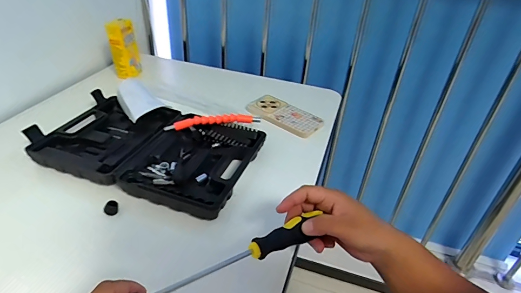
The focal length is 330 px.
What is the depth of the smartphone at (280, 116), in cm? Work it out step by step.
Edges: (252, 100), (317, 130)
Real span parallel to the image plane ≈ 14.6 cm
Span in pixels = √((317 − 252)² + (130 − 100)²) = 72 px
Distance from the camera = focal length × real span ÷ span in pixels = 330 × 14.6 ÷ 72 = 66.9 cm
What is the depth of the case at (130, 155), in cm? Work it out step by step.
Edges: (27, 127), (236, 184)
Real span parallel to the image plane ≈ 36.5 cm
Span in pixels = √((236 − 27)² + (184 − 127)²) = 217 px
Distance from the camera = focal length × real span ÷ span in pixels = 330 × 36.5 ÷ 217 = 55.5 cm
